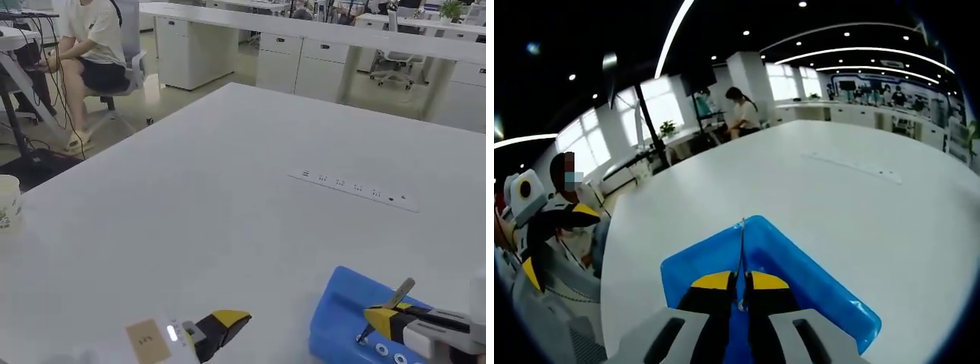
- estimated depth of the spot at pixel (652,106) (centimeters): 310.3
- camera depth of the blue container at (805,283) (centimeters): 12.0
- the spot at pixel (848,88) z-depth (centimeters): 309.3
- the spot at pixel (766,147) distance from lens (centimeters): 56.0
